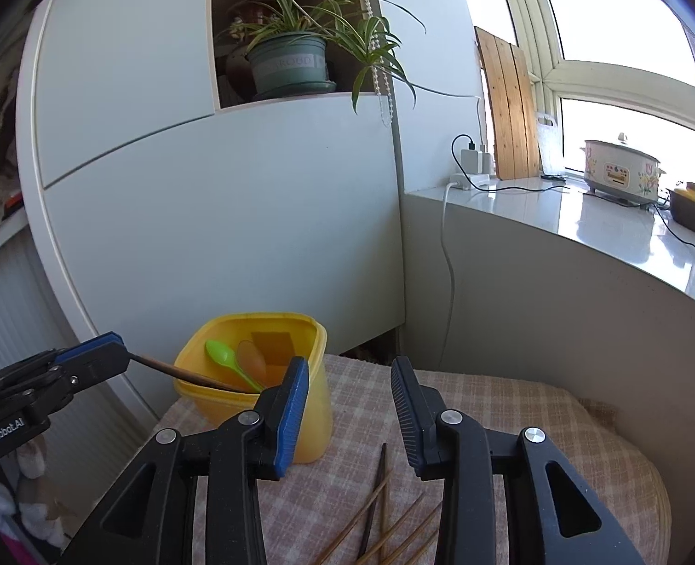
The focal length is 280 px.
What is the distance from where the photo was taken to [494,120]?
56.1cm

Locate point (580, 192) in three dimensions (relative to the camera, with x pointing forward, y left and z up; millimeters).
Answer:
(528, -609, 244)

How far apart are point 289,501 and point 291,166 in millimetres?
456

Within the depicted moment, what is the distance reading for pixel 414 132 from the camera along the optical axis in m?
0.487

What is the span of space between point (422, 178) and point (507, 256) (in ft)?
0.837

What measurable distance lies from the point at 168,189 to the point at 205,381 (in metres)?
0.287

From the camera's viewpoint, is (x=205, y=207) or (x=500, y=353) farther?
(x=500, y=353)

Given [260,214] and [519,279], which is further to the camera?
[260,214]

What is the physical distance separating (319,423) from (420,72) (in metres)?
0.612

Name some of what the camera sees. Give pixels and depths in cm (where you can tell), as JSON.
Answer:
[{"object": "green spoon", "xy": [222, 356], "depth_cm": 27.9}, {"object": "clear spoon", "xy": [253, 360]}, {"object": "yellow tub", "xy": [309, 428], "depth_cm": 23.9}, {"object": "potted plant", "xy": [291, 63], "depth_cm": 35.3}, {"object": "checked cloth", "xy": [515, 412], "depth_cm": 27.7}, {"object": "grey ledge", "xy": [585, 225], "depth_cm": 31.1}]

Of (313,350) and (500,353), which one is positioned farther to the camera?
(500,353)

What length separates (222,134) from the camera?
34.8cm

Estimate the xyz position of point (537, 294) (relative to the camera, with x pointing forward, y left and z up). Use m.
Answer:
(0.332, -0.267, -0.015)

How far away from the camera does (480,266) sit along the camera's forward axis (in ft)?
1.368

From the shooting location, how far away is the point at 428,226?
500mm

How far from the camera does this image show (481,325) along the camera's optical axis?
1.474ft

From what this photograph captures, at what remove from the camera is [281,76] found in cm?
36.4

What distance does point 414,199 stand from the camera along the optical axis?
0.512m
